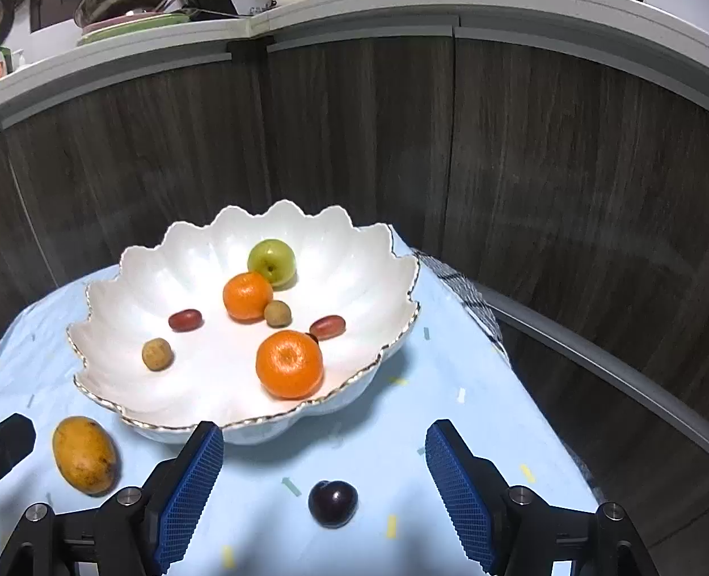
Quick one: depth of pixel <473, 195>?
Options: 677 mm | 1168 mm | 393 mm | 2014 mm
393 mm
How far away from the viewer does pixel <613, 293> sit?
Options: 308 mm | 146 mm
308 mm
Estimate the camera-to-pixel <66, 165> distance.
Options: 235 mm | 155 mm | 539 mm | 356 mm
356 mm
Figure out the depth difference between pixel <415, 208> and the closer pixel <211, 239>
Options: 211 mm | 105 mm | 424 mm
105 mm
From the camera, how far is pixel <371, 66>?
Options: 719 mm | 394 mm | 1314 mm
394 mm
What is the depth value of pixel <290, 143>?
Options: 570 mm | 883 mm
570 mm
